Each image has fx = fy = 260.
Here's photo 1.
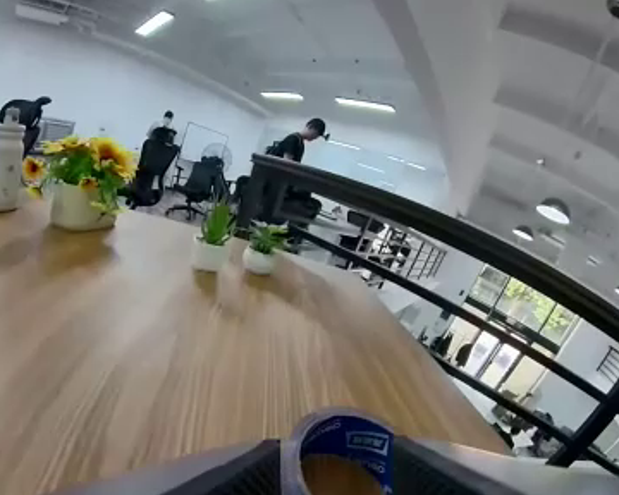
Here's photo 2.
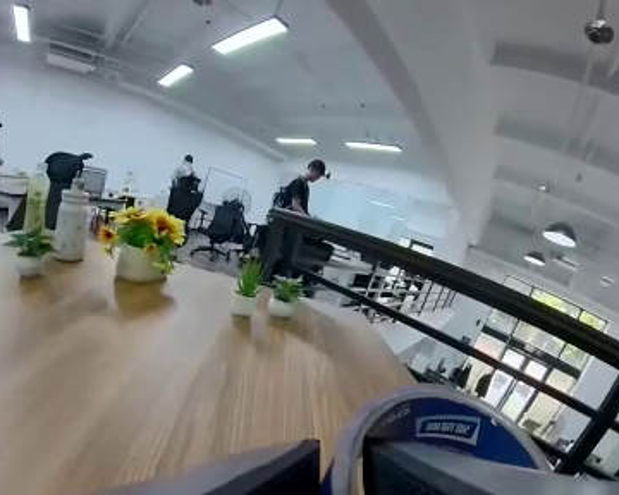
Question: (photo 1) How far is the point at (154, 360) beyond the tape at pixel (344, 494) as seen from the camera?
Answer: Depth difference is 2.9 inches.

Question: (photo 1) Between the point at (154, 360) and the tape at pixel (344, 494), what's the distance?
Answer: roughly 7.2 inches

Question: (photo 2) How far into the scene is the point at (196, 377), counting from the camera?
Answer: Maybe 11.6 inches.

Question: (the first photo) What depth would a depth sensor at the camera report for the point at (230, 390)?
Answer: Roughly 7.2 inches.

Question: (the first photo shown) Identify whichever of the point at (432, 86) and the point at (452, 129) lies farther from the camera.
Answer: The point at (452, 129) is the farther one.

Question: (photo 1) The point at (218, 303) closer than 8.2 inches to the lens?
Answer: nope

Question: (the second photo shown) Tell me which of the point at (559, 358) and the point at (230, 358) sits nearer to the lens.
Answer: Closer: the point at (230, 358)

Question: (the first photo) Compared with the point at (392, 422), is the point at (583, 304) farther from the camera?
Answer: yep

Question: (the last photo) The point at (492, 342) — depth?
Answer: It's 197.6 inches away.

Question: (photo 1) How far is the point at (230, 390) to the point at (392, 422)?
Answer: Best guess: 6.0 inches.

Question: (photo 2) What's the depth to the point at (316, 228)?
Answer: I'd estimate 45.0 inches.

